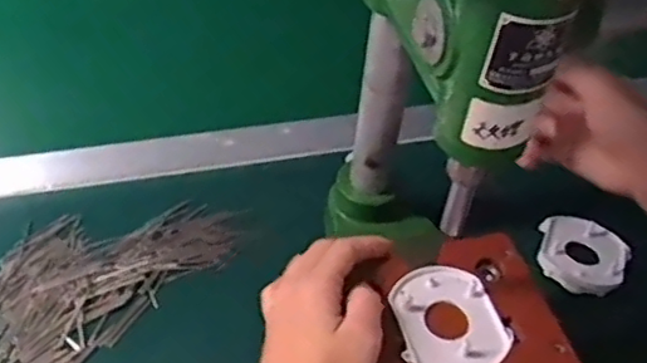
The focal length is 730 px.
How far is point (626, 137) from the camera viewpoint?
44.2 centimetres

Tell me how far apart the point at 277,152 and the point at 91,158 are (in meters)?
0.154

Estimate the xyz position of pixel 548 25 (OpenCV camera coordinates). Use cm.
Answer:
(8.4, -5.8, 27.6)

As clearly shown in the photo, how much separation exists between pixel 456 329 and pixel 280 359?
106mm

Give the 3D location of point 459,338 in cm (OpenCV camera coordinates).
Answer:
(7.5, 8.7, 41.0)

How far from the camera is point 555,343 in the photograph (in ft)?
1.350

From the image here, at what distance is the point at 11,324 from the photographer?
1.532 feet

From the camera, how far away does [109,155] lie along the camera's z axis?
1.963ft

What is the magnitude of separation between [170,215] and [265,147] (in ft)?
0.357

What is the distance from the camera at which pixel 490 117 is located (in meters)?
0.310

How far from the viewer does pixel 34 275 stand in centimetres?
49.1

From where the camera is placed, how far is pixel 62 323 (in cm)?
46.8

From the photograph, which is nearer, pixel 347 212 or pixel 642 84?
pixel 347 212

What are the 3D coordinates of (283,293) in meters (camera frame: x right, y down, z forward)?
(-0.022, 0.062, 0.404)

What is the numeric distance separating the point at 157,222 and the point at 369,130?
0.172 metres

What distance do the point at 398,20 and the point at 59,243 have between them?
287mm

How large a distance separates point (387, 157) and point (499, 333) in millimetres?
132

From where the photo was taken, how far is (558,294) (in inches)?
20.81

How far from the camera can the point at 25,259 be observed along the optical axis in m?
0.499

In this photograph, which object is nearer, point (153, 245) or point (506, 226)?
point (153, 245)

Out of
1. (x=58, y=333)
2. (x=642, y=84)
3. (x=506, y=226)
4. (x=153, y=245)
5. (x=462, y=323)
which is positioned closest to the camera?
(x=462, y=323)

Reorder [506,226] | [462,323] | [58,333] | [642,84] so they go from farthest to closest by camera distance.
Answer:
[642,84], [506,226], [58,333], [462,323]

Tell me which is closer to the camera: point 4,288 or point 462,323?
point 462,323
